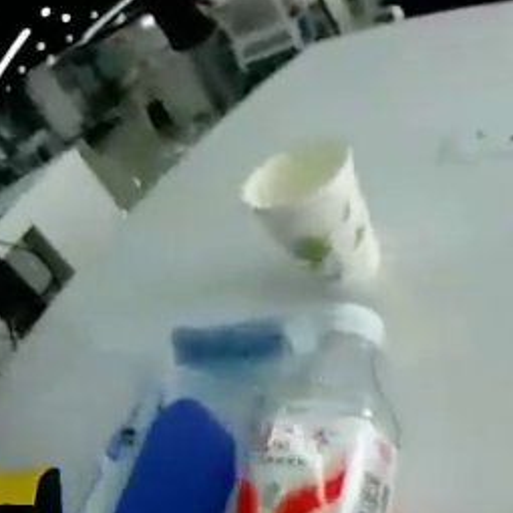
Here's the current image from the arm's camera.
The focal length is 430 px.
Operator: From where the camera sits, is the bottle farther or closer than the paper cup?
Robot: closer
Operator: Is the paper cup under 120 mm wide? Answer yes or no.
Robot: yes
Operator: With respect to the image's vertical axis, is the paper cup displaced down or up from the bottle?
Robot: up
